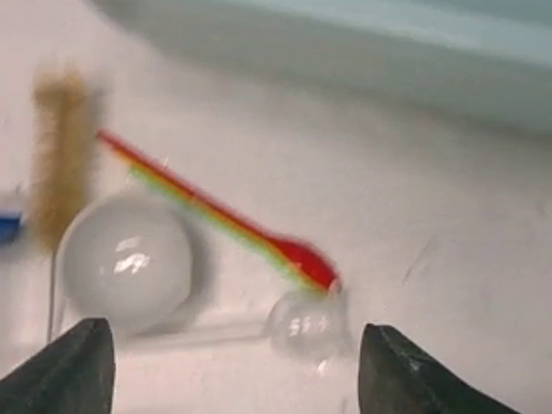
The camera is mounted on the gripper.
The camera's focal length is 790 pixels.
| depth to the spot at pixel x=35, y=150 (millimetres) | 403 |
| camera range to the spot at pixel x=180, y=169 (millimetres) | 387 |
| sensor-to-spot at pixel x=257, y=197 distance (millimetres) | 377 |
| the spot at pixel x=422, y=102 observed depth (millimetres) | 364 |
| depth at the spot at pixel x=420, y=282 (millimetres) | 355 |
